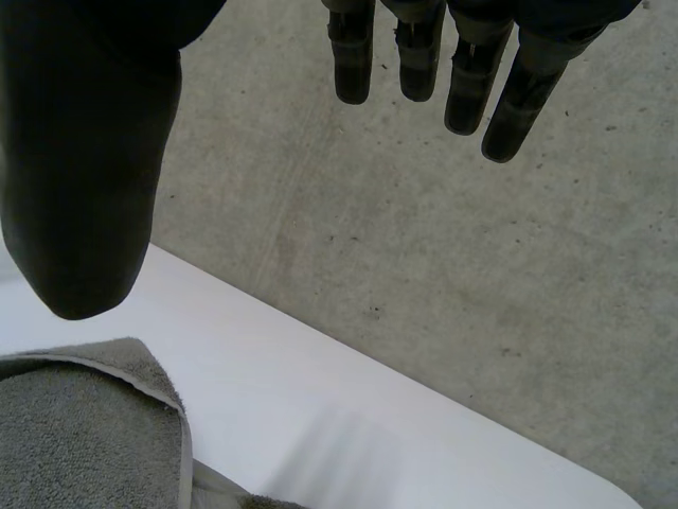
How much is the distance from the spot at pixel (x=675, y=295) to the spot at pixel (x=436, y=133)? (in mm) About 385 mm
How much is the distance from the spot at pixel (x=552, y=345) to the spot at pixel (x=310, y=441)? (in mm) About 382 mm
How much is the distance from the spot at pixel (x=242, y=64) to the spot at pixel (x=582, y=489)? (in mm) About 807 mm
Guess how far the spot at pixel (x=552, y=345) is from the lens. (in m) About 0.599 m
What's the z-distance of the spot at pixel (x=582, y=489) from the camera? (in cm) About 54.8 cm
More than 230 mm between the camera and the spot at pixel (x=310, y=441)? Yes
